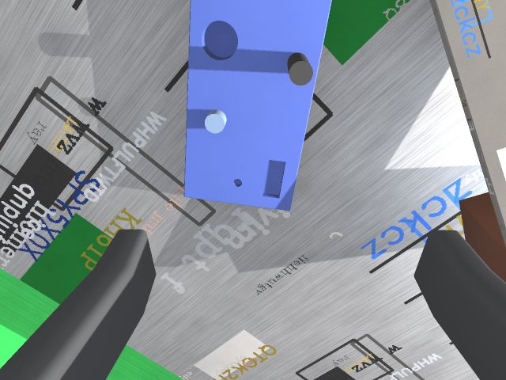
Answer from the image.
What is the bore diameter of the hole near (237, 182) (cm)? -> 0.6
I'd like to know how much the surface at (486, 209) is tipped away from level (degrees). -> 90
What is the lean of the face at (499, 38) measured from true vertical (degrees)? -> 68
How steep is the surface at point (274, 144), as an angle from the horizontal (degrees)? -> 0
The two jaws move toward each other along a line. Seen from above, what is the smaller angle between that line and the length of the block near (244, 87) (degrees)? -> 83
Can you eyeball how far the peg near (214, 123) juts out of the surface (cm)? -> 1.0
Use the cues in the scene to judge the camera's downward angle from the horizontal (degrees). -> 62
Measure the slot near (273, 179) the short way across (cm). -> 1.2
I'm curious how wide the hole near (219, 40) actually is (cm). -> 2.1
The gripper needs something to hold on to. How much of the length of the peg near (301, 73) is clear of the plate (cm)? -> 3.4
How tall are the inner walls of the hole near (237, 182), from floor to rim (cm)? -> 0.3
